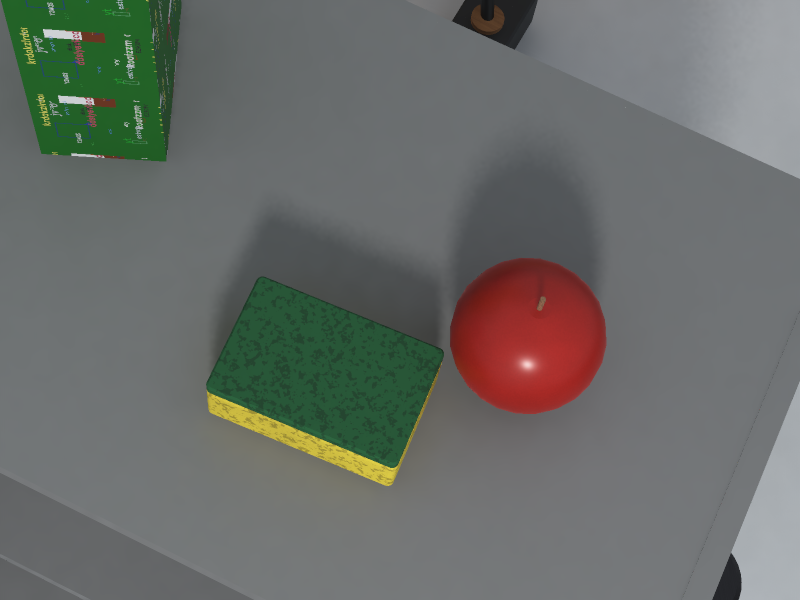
Between the surface at (53, 599) and the surface at (313, 145), the one that comes first in depth is the surface at (313, 145).
The picture puts the surface at (704, 343) at a depth of 76.9 centimetres.
Relative to the surface at (358, 542), the surface at (604, 67) is further back by 66.3 centimetres.
Between the surface at (6, 562) and the surface at (119, 466), the one that comes first in depth is the surface at (119, 466).
